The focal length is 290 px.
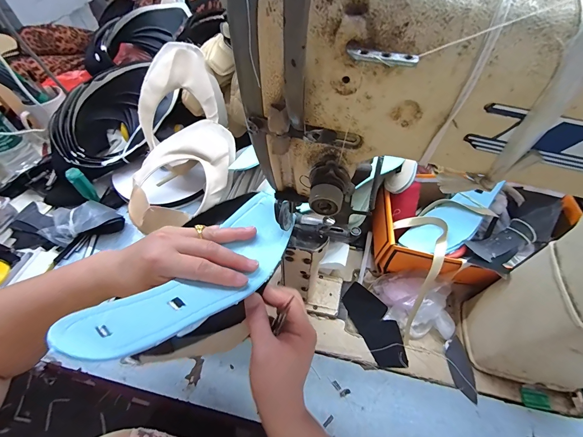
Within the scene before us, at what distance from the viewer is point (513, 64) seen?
12.0cm

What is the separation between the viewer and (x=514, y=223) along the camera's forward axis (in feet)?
1.46

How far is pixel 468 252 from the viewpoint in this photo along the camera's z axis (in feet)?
1.37

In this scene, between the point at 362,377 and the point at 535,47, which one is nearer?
the point at 535,47

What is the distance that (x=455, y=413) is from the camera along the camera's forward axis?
0.37 m

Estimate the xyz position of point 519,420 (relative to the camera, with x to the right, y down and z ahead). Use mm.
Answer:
(286, 253, 361)

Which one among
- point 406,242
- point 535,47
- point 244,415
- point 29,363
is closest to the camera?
point 535,47

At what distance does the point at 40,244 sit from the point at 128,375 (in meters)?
0.29

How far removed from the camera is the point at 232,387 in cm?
38.3

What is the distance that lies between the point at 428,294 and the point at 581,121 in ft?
1.12

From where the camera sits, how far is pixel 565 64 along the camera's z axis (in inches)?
4.55

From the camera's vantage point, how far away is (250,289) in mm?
267

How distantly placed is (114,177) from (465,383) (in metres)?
0.69

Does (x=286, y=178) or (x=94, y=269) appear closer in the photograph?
(x=286, y=178)

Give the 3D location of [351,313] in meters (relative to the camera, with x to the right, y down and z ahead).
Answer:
(0.094, 0.149, 0.454)

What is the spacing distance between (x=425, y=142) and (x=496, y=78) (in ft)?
0.14

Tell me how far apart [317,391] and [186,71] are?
55.6 centimetres

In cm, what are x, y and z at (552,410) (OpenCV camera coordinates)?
(33.4, 24.6, 36.8)

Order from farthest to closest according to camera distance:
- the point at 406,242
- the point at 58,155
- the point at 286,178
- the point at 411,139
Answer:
1. the point at 58,155
2. the point at 406,242
3. the point at 286,178
4. the point at 411,139

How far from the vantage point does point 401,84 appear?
0.14m

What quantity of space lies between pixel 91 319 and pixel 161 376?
26.5 cm

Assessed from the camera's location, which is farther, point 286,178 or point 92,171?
point 92,171

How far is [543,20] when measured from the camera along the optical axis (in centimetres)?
11.4
